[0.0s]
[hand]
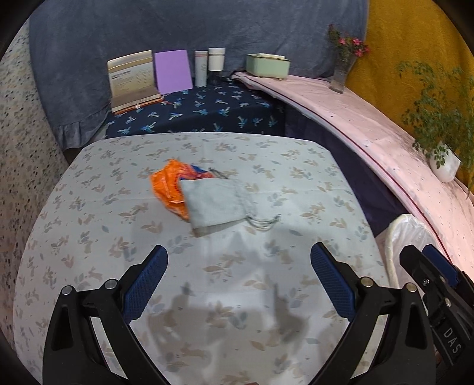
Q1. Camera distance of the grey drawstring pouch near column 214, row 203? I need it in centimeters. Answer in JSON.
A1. {"value_cm": 23.4}

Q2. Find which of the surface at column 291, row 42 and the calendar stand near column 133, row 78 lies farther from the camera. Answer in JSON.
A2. {"value": "surface at column 291, row 42"}

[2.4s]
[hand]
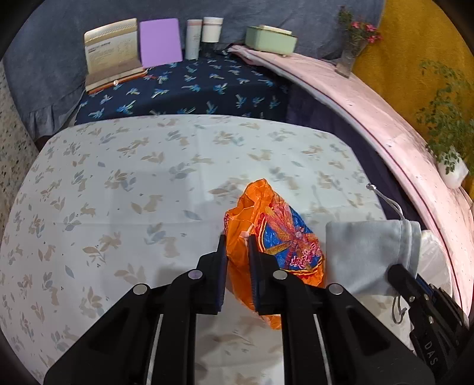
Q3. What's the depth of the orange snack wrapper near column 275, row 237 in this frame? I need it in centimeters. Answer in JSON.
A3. {"value_cm": 12.0}

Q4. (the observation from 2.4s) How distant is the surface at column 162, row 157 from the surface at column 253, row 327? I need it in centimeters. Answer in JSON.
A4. {"value_cm": 22.4}

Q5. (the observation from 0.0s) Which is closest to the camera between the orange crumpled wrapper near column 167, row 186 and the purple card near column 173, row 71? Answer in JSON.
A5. {"value": "orange crumpled wrapper"}

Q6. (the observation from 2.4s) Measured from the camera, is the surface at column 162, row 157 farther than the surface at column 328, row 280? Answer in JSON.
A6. {"value": true}

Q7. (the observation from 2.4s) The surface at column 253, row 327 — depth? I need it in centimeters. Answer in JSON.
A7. {"value_cm": 13.0}

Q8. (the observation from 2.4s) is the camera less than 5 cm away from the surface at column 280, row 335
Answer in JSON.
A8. {"value": false}

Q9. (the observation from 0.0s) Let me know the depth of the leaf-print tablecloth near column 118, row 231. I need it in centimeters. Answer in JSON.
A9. {"value_cm": 22.4}

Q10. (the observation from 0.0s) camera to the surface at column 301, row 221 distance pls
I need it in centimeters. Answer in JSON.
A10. {"value_cm": 26.2}

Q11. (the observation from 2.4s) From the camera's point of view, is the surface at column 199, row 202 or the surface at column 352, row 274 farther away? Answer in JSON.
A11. {"value": "surface at column 199, row 202"}

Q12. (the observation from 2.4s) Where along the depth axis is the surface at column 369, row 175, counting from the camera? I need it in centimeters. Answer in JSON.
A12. {"value_cm": 48.4}

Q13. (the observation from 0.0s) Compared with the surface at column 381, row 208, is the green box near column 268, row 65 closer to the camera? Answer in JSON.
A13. {"value": false}

